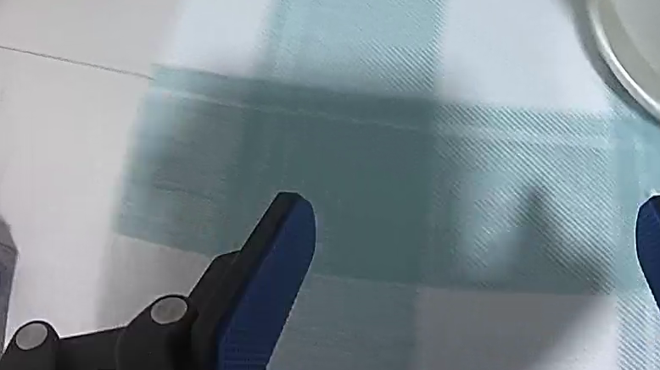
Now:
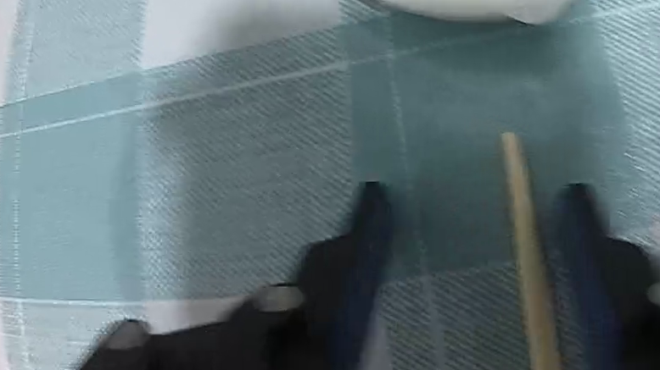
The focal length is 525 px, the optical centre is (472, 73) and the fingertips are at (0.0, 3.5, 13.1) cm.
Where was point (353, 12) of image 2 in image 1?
[615, 107]
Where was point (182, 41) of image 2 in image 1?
[480, 88]
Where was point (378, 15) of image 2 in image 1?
[631, 114]
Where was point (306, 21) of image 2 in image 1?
[583, 104]
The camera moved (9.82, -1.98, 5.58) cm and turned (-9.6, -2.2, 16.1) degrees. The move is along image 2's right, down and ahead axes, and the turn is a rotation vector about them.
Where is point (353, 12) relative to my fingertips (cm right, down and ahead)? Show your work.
In image 1: (615, 107)
Lens distortion: small
With the camera's turn undone = (615, 107) rotated by (9.6, 2.2, -16.1) degrees = (630, -25)
Parallax in x = 630 - 353 = 277 px
Pixels from centre = 630 - 472 = 158 px
Depth = (focal length · move right - pixels from centre · move ahead) / parallax = (525 · 9.82 - 158 · 5.58) / 277 = (5155.5 - 881.64) / 277 = 4273.86 / 277 = 15.4 cm
Right of the camera = (x - centre x) · depth / focal length = (353 - 472) · 15.4 / 525 = -3.5 cm
Down from the camera = (y - centre y) · depth / focal length = (12 - 73) · 15.4 / 525 = -1.8 cm
Offset = (right, down, depth) - fingertips = (-3.5, -1.8, 15.4) - (0.0, 3.5, 13.1) = (-3.5, -5.3, 2.3) cm
Is that point where the fingertips would close? no
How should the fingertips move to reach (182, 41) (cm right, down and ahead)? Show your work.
In image 1: (480, 88)
Lens distortion: too large to triangulate
Depth ≈ 14.6 cm
Right of the camera ≈ -9.1 cm
Down from the camera ≈ -1.0 cm
Offset = (right, down, depth) - fingertips = (-9.1, -1.0, 14.6) - (0.0, 3.5, 13.1) = (-9.1, -4.5, 1.5) cm
Is that point where the fingertips would close? no
